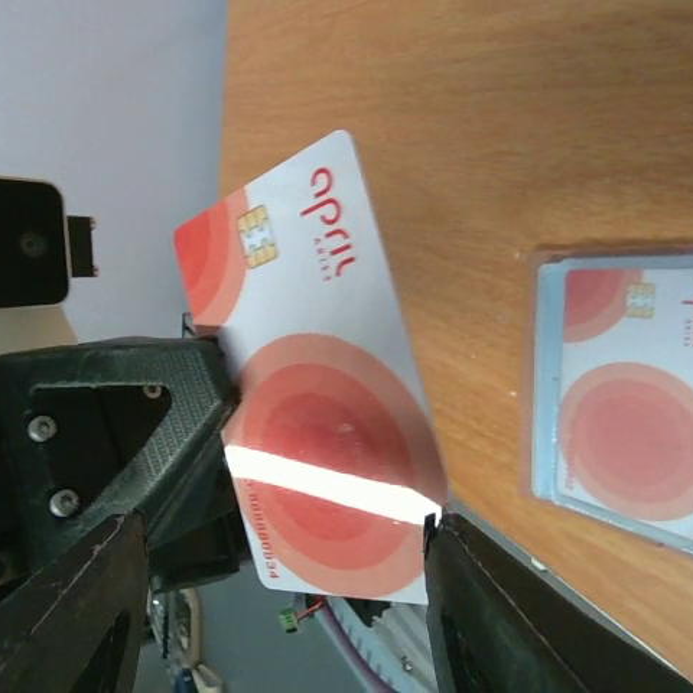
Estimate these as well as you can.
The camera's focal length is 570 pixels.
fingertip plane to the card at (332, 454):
17 mm
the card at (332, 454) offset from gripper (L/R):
right: 9 mm
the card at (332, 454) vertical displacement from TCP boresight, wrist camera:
up: 6 mm
